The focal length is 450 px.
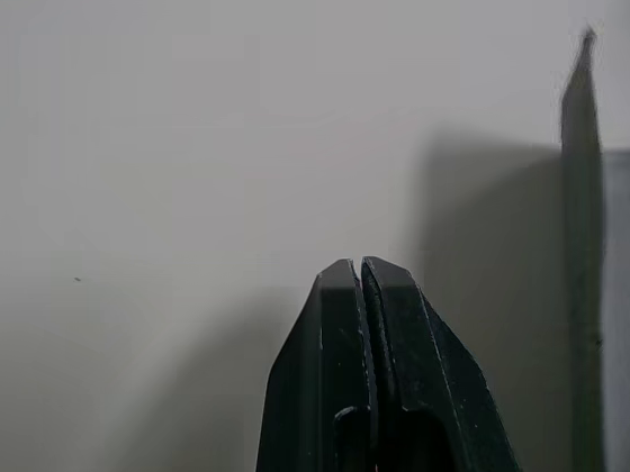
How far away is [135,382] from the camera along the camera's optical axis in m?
0.114

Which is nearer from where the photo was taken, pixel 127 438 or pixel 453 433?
pixel 453 433

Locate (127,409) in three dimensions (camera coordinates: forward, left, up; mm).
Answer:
(110, 47, -43)

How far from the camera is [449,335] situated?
0.068 m

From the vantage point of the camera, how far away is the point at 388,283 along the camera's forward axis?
0.077m

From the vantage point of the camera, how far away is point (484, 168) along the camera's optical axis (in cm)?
14.4

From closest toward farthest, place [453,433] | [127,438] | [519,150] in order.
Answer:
1. [453,433]
2. [127,438]
3. [519,150]

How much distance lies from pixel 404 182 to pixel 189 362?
0.275 feet

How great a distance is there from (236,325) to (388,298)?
5.9 centimetres

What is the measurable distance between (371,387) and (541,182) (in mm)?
109

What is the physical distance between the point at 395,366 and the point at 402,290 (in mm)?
17

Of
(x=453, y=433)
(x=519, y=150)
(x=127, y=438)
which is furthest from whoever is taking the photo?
(x=519, y=150)

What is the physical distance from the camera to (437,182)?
0.467 ft

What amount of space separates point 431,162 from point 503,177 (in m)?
0.023

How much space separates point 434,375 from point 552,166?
110mm

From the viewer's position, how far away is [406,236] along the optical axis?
134mm

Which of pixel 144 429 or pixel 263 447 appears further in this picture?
pixel 144 429

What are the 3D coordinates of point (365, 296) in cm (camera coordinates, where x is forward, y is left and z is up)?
(7.8, -0.9, -1.1)

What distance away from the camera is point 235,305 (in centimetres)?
12.4

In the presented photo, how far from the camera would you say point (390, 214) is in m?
0.138

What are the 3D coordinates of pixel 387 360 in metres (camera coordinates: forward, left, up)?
(0.064, -0.010, -0.018)

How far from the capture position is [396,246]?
13.2 centimetres

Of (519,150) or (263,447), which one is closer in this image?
(263,447)
